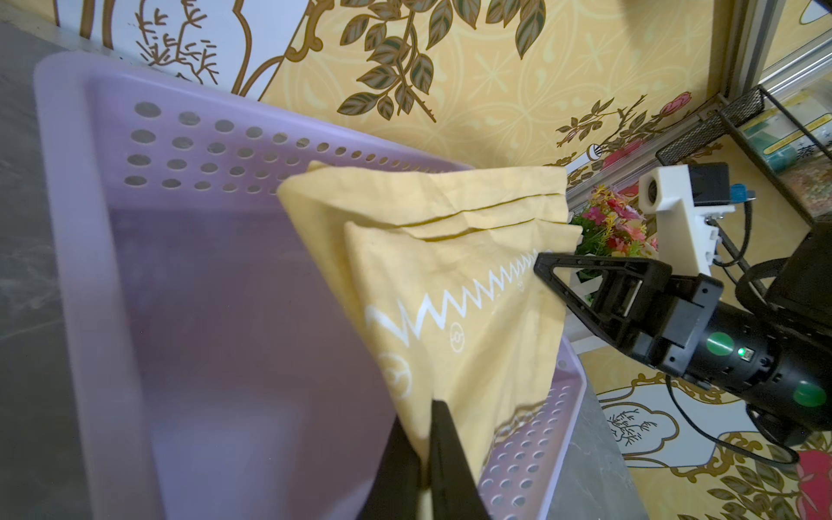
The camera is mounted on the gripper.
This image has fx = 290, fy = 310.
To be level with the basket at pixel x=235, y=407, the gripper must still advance 43 millimetres.
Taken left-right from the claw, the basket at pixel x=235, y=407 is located 100 millimetres left.
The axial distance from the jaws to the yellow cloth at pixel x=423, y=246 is 65 millimetres.
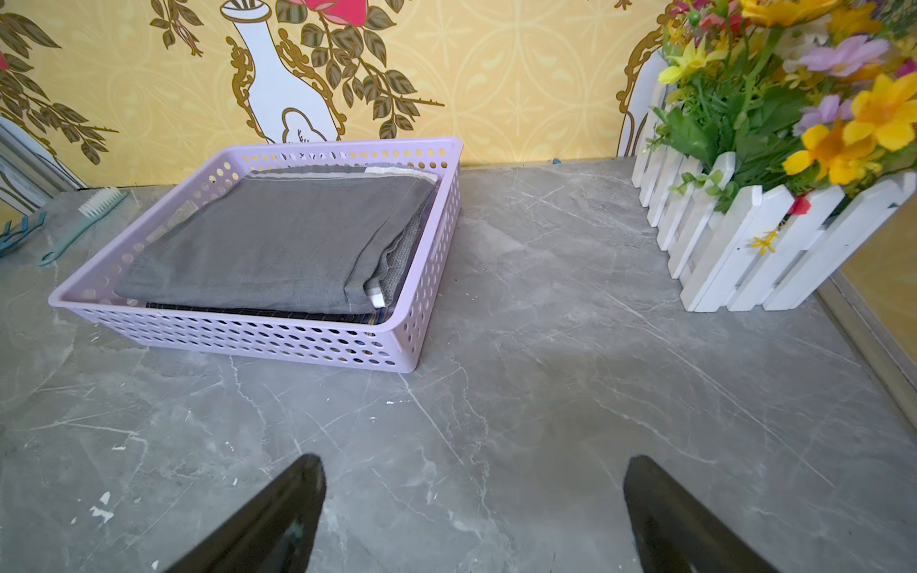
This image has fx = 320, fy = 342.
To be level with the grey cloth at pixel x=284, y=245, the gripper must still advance 251 millimetres.
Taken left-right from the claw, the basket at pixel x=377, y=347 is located 71 millimetres left.
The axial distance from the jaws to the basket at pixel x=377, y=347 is 144 millimetres.
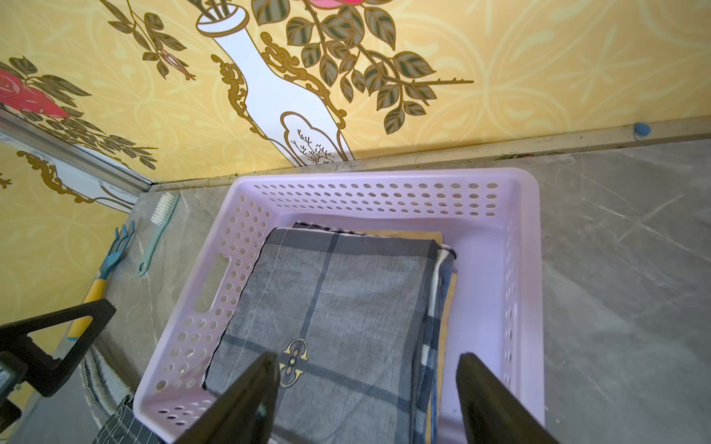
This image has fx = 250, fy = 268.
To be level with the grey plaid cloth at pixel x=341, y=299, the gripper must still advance 126 millimetres.
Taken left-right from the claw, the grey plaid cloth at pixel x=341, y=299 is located 20 millimetres left.
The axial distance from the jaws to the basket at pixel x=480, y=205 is 158 millimetres.
